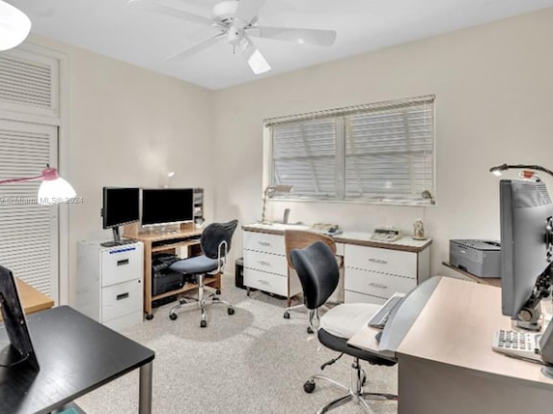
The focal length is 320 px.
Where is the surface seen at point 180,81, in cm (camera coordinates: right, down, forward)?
(-127, -167, 417)

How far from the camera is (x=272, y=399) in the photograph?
6.64ft

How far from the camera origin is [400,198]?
133 inches

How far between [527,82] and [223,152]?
346 centimetres

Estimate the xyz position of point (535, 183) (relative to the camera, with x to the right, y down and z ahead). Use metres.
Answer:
(0.86, -0.08, 1.09)

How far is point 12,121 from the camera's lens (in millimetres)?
2715

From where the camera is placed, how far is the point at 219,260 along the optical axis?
130 inches

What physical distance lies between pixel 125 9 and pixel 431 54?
2.73 meters

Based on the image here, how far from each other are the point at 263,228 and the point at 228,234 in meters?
0.58

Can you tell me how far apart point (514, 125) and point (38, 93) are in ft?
13.8

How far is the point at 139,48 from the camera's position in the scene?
318cm

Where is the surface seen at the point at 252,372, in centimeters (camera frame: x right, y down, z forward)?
(-18, 118, 230)

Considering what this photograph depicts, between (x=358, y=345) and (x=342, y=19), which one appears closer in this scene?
(x=358, y=345)

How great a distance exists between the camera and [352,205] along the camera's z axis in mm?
3601

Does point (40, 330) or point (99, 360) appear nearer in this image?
point (99, 360)

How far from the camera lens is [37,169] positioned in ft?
9.55

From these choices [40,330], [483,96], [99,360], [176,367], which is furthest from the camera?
[483,96]

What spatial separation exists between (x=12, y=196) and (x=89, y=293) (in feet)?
3.61

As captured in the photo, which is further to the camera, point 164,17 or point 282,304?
point 282,304

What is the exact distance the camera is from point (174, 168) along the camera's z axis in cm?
415

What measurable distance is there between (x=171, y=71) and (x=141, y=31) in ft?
3.44

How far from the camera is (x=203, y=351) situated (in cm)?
257

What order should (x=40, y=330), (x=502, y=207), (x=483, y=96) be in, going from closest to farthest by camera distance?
(x=502, y=207), (x=40, y=330), (x=483, y=96)
